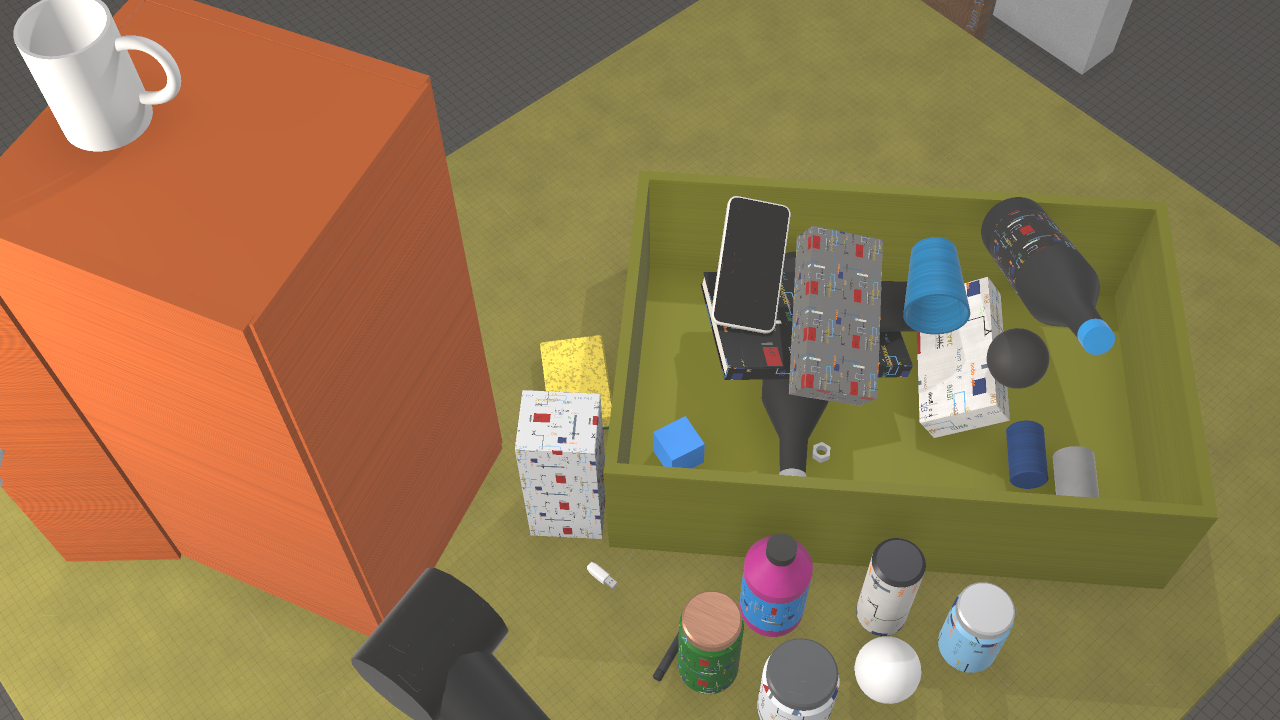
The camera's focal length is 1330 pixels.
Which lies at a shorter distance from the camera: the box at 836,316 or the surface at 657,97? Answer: box at 836,316
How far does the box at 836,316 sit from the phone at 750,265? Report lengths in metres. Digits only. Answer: 0.13
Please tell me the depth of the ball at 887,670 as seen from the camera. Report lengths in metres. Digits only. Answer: 1.32
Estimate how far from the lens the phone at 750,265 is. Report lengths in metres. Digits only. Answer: 1.49
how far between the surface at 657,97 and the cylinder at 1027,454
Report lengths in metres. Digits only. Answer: 0.72
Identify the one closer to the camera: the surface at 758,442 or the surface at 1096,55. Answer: surface at 758,442
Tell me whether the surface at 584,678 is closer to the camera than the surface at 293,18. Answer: Yes
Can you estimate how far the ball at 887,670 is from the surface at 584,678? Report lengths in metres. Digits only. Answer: 0.31
